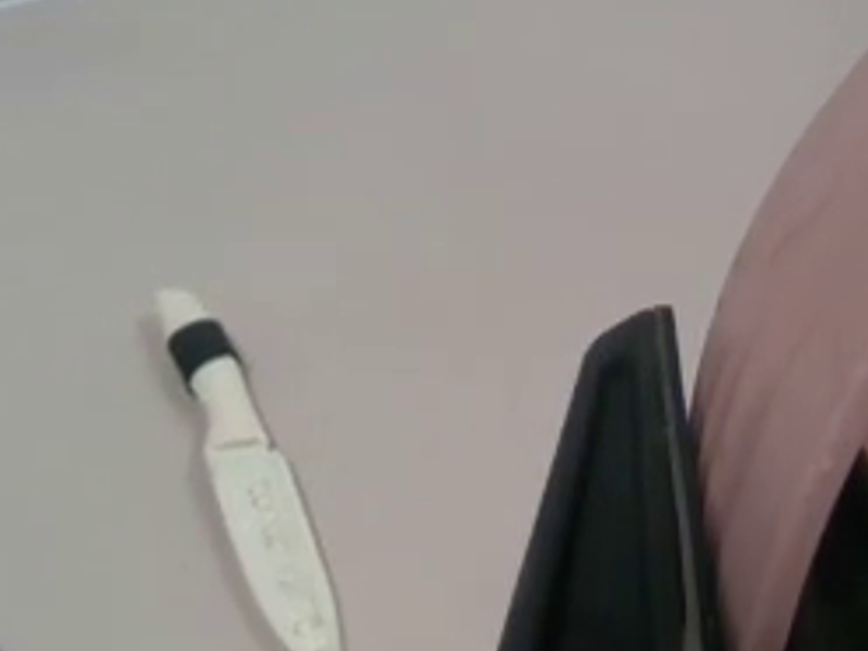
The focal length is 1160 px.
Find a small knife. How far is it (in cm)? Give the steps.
Pixel: (253, 484)
Endpoints: (214, 502), (297, 474)
Size in pixels = sqrt((297 - 214)^2 + (502 - 474)^2) = 88 px
True size ≈ 2.8 cm
Depth = focal length * true size / size in pixels = 1160 * 2.8 / 88 = 36.9 cm
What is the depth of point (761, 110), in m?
0.61
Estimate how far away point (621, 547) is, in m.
0.09
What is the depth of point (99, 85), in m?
0.56
